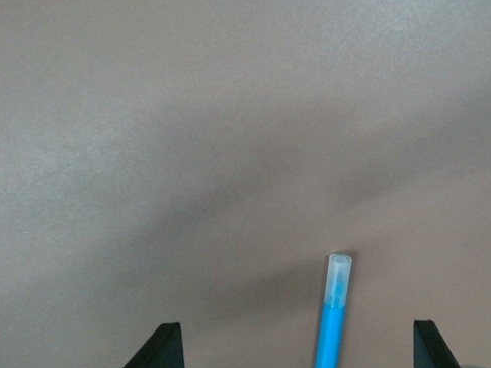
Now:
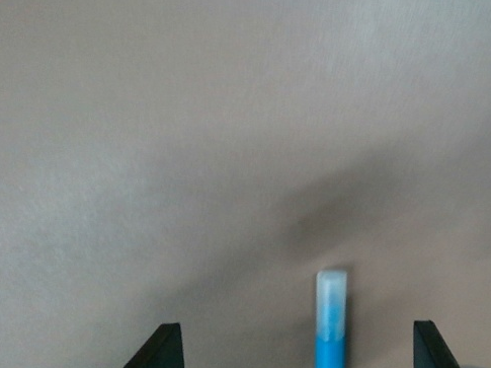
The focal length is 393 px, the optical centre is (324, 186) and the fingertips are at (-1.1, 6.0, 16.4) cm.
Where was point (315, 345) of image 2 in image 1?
[322, 308]
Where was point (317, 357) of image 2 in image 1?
[322, 319]
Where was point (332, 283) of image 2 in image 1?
[340, 264]
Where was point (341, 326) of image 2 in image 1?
[344, 297]
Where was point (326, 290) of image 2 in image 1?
[335, 269]
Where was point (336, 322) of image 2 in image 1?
[341, 294]
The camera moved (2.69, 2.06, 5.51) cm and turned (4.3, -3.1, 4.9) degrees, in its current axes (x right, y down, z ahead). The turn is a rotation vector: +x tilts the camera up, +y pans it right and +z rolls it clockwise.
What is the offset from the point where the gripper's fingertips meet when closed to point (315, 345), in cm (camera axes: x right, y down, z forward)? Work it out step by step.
Match in image 1: (322, 308)
Lens distortion: small
With the camera's turn undone = (322, 308) rotated by (-4.3, 3.1, -4.9) degrees = (356, 340)
Shift in x = 356 - 315 = 41 px
Pixels from centre = 356 - 324 = 32 px
Depth = (focal length × move right - pixels from centre × move ahead) / shift = (393 × 2.69 - 32 × 5.51) / 41 = (1057.17 - 176.32) / 41 = 880.85 / 41 = 21.5 cm
Right of the camera = (x - centre x) × depth / focal length = (315 - 324) × 21.5 / 393 = -0.5 cm
Down from the camera = (y - centre y) × depth / focal length = (345 - 186) × 21.5 / 393 = 8.7 cm
From the fingertips = (right, down, depth) - fingertips = (-0.5, 8.7, 21.5) - (-1.1, 6.0, 16.4) = (0.6, 2.7, 5.1) cm
Would closing now pinch that exact spot? no
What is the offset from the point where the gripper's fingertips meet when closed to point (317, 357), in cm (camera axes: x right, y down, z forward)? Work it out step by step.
Match in image 1: (322, 319)
Lens distortion: small
With the camera's turn undone = (322, 319) rotated by (-4.3, 3.1, -4.9) degrees = (357, 352)
Shift in x = 357 - 317 = 40 px
Pixels from centre = 357 - 324 = 33 px
Depth = (focal length × move right - pixels from centre × move ahead) / shift = (393 × 2.69 - 33 × 5.51) / 40 = (1057.17 - 181.83) / 40 = 875.34 / 40 = 21.9 cm
Right of the camera = (x - centre x) × depth / focal length = (317 - 324) × 21.9 / 393 = -0.4 cm
Down from the camera = (y - centre y) × depth / focal length = (357 - 186) × 21.9 / 393 = 9.5 cm
From the fingertips = (right, down, depth) - fingertips = (-0.4, 9.5, 21.9) - (-1.1, 6.0, 16.4) = (0.7, 3.5, 5.5) cm
Would closing now pinch that exact spot? no
